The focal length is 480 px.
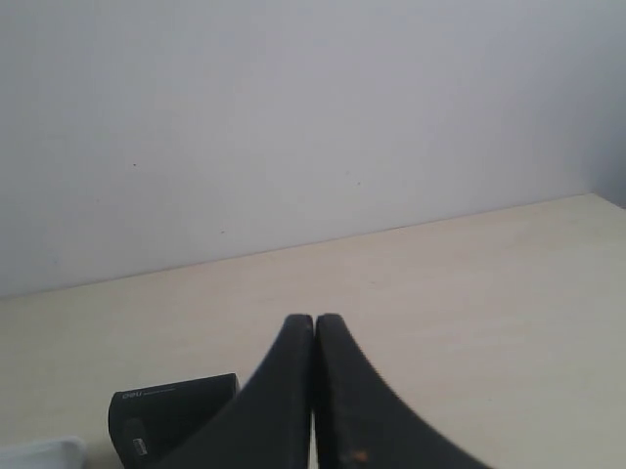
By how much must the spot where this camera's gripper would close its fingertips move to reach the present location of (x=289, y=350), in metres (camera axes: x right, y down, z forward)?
(-0.004, -0.005, -0.025)

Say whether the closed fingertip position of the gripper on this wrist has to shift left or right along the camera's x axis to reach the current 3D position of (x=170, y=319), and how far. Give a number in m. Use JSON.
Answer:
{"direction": "left", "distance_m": 0.161}

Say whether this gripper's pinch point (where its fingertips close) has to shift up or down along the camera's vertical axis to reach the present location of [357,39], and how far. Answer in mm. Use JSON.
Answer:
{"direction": "up", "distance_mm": 232}

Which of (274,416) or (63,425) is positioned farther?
(63,425)

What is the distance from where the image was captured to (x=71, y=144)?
58.4cm

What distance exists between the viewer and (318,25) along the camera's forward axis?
53.9 cm

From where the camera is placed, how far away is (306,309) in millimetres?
529

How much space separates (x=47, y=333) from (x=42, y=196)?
16.9 centimetres

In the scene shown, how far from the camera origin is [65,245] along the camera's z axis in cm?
64.6

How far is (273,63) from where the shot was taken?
21.86 inches

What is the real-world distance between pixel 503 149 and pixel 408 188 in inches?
5.09

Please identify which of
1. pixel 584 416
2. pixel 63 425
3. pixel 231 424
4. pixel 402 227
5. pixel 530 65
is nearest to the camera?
pixel 231 424

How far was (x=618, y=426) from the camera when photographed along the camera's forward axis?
334 mm

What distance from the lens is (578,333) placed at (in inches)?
16.71

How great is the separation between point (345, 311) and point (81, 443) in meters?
0.266

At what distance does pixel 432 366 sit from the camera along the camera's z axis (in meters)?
0.416

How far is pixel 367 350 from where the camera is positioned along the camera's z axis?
45.1 cm

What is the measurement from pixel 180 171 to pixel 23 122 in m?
0.183

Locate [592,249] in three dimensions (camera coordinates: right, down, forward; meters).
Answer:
(0.313, 0.038, 0.543)

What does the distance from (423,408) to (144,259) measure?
17.19 inches

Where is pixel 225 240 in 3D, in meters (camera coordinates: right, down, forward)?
(-0.118, 0.035, 0.661)

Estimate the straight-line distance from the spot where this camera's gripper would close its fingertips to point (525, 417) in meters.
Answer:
0.304

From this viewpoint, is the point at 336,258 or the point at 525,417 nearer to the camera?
the point at 525,417

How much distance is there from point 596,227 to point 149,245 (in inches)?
22.36

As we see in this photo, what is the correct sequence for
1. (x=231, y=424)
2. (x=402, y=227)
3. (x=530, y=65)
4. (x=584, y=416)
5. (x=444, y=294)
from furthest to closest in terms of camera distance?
1. (x=402, y=227)
2. (x=530, y=65)
3. (x=444, y=294)
4. (x=584, y=416)
5. (x=231, y=424)

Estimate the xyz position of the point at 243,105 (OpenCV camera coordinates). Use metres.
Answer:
(-0.082, -0.132, 0.576)

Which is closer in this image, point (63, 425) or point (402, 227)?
point (63, 425)
